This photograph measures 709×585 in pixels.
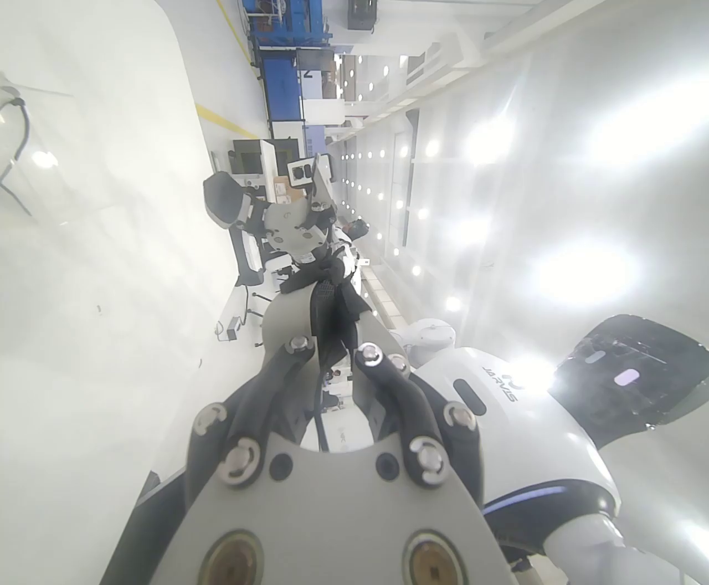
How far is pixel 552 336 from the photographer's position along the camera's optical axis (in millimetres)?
3506

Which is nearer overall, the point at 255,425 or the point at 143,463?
the point at 255,425

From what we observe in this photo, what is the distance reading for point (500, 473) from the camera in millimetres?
341

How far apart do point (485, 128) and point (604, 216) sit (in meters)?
2.34

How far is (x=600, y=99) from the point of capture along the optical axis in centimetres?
281.7

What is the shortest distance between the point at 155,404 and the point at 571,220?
14.460 feet

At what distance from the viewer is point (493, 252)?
13.913ft

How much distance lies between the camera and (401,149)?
6226mm

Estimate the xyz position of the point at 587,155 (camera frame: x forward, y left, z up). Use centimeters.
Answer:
(296.4, -296.4, 161.4)

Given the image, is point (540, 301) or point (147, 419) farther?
point (540, 301)

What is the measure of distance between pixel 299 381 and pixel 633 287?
13.687ft

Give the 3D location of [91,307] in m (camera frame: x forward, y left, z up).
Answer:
(0.264, 0.267, -0.018)

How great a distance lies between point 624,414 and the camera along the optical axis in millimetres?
423

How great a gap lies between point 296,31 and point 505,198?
4720mm

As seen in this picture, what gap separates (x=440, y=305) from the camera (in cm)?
558.0

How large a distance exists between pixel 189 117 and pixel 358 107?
22.971 feet

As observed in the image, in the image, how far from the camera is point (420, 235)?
5.96 m

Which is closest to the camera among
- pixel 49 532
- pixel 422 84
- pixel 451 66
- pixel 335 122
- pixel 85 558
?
pixel 49 532

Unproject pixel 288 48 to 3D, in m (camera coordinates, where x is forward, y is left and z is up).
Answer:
(4.770, 1.018, 4.671)

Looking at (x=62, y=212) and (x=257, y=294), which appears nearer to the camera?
(x=62, y=212)

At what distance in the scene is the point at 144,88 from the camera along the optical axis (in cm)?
40.3

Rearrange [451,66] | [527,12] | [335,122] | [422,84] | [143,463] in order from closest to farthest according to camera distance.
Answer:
[143,463] < [527,12] < [451,66] < [422,84] < [335,122]

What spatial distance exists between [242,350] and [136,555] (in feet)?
8.54
